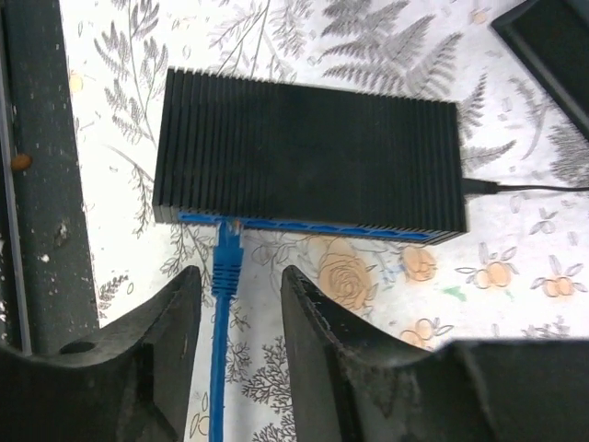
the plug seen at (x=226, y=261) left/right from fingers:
Left: 0.006 m
